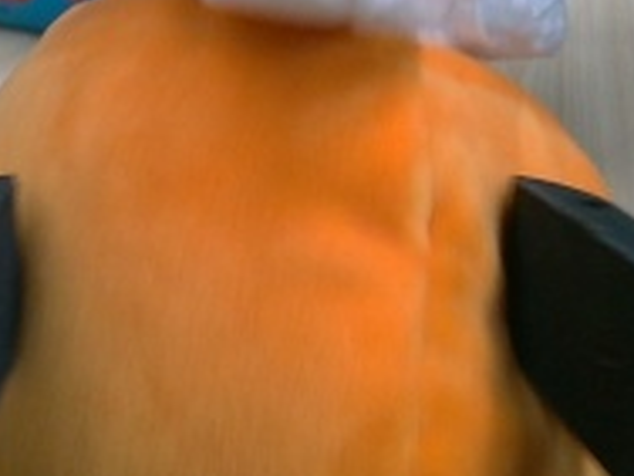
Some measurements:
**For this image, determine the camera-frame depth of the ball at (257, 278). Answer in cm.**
9.8 cm

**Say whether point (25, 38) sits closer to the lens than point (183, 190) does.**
no

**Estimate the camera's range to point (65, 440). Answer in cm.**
8.1 cm

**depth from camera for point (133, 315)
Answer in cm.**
8.8 cm

